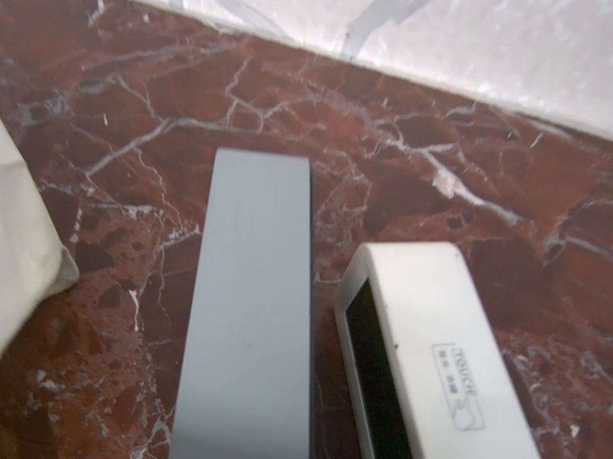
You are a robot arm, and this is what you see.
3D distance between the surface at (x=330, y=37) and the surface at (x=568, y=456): 371 mm.
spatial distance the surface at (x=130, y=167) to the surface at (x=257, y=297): 204 mm.
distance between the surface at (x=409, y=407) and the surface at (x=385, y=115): 250 mm.
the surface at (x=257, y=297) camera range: 128 mm.
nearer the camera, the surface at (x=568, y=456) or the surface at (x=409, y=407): The surface at (x=409, y=407).
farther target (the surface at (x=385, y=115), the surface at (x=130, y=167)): The surface at (x=385, y=115).
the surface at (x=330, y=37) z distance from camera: 410 mm.
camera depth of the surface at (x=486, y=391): 159 mm.
